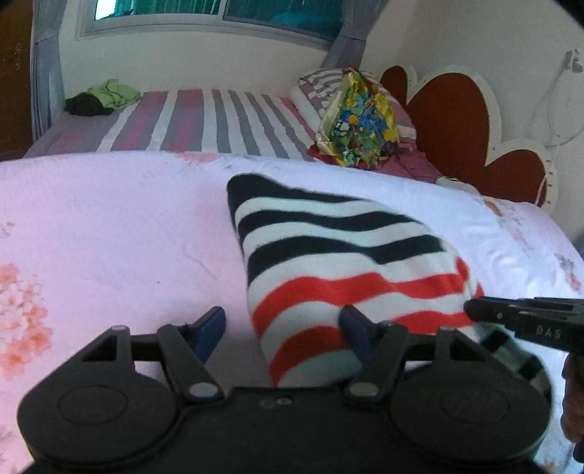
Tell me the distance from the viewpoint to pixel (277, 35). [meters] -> 1.291 meters.
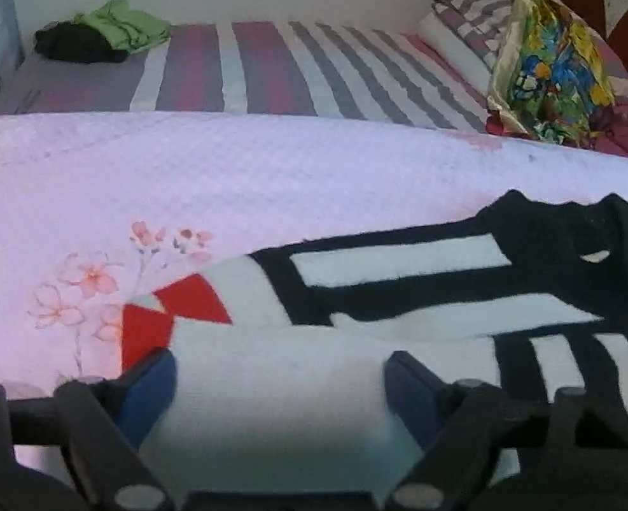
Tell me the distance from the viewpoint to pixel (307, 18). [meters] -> 1.567 meters.
